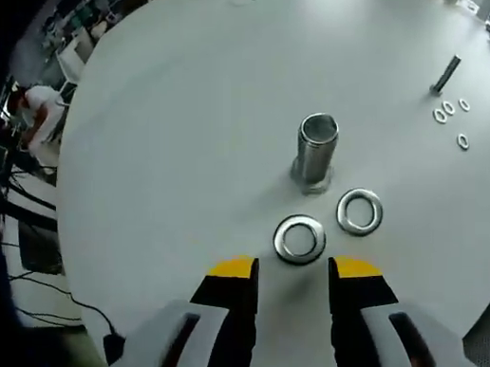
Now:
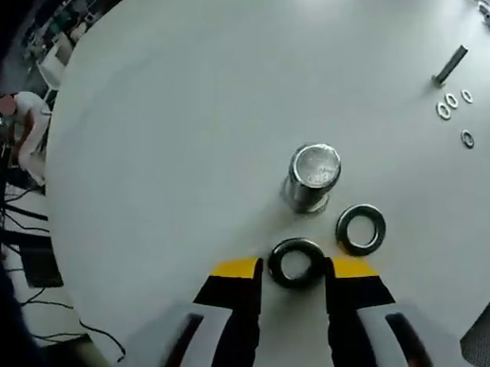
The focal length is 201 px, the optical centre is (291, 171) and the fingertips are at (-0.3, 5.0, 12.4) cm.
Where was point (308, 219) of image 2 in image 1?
[311, 198]
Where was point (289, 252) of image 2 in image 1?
[293, 228]
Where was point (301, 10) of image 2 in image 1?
[314, 25]
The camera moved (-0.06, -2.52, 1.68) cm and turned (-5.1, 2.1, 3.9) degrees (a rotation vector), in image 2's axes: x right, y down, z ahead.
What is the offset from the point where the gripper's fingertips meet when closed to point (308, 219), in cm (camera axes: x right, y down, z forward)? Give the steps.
In image 1: (311, 198)
Lens distortion: small
Corrected for the turn = (311, 198) rotated by (5.1, -2.1, -3.9) degrees = (305, 179)
Parallax in y = 179 - 219 = -40 px
Pixels from centre = 179 - 171 = 8 px
Depth = (focal length × move down - pixels from centre × move ahead) / parallax = (201 × (-2.52) - 8 × 1.68) / (-40) = (-506.52 - 13.44) / (-40) = -519.96 / (-40) = 13.0 cm
Right of the camera = (x - centre x) × depth / focal length = (308 - 291) × 13.0 / 201 = 1.1 cm
Down from the camera = (y - centre y) × depth / focal length = (219 - 171) × 13.0 / 201 = 3.1 cm
From the fingertips = (right, down, depth) - fingertips = (1.1, 3.1, 13.0) - (-0.3, 5.0, 12.4) = (1.4, -1.9, 0.6) cm
Between the fingers? no
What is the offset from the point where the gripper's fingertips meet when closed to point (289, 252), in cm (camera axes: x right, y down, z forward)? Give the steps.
In image 1: (293, 228)
Lens distortion: small
Corrected for the turn = (293, 228) rotated by (5.1, -2.1, -3.9) degrees = (289, 209)
Parallax in y = 209 - 252 = -43 px
Pixels from centre = 209 - 171 = 38 px
Depth = (focal length × move down - pixels from centre × move ahead) / parallax = (201 × (-2.52) - 38 × 1.68) / (-43) = (-506.52 - 63.84) / (-43) = -570.36 / (-43) = 13.3 cm
Right of the camera ≈ -0.1 cm
Down from the camera ≈ 5.7 cm
From the fingertips = (right, down, depth) - fingertips = (-0.1, 5.7, 13.3) - (-0.3, 5.0, 12.4) = (0.2, 0.7, 0.9) cm
Between the fingers? maybe
